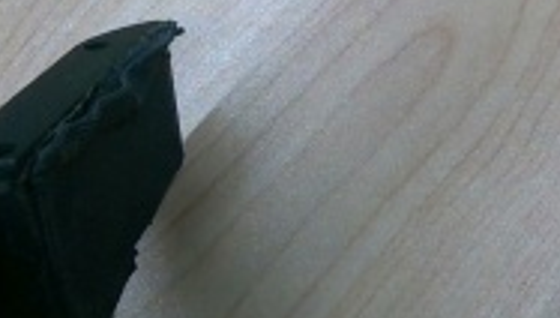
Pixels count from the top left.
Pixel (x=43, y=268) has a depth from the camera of 2.7 inches.
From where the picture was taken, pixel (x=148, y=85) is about 3.4 inches away.
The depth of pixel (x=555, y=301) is 3.6 inches.
